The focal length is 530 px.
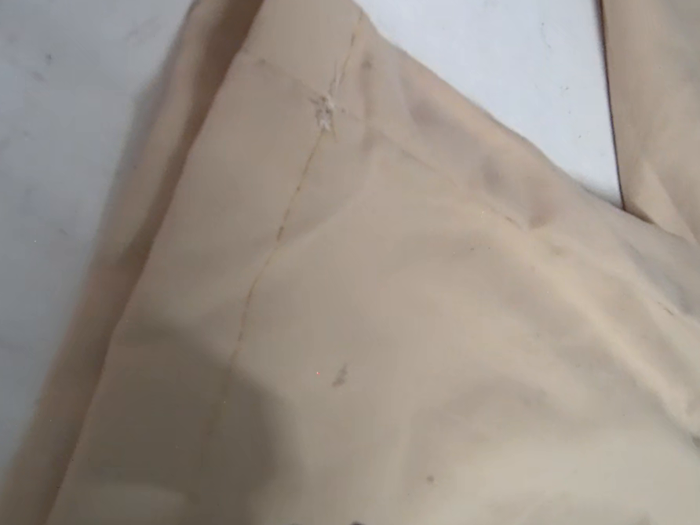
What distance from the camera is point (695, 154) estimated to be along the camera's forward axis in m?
0.196

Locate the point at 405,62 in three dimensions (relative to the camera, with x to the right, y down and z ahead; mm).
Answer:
(12, -43, 120)

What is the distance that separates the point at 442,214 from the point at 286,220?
0.042 meters

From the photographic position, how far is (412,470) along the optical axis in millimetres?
128

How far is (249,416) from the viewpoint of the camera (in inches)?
4.06

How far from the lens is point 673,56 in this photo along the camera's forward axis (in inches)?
7.43

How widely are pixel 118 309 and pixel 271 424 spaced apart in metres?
0.038

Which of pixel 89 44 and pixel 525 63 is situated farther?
pixel 525 63

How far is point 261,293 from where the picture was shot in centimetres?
10.4

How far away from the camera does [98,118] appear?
0.276 ft

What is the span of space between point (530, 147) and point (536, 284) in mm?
35

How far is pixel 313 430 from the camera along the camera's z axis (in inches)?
4.43

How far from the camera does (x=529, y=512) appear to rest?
15.5 cm

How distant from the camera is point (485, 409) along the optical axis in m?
0.140

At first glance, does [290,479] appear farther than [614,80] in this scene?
No

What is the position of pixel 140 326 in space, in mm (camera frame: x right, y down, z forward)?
(-36, 10, 88)

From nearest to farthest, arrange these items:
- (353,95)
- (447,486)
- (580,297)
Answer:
1. (353,95)
2. (447,486)
3. (580,297)

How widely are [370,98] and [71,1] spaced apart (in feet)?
0.185

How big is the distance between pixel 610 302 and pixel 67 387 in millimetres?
149

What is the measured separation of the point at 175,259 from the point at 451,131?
0.070 meters

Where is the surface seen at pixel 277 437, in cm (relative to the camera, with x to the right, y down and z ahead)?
(-1.5, 3.3, 10.7)

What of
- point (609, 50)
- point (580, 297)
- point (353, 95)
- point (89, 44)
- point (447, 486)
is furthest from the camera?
point (609, 50)
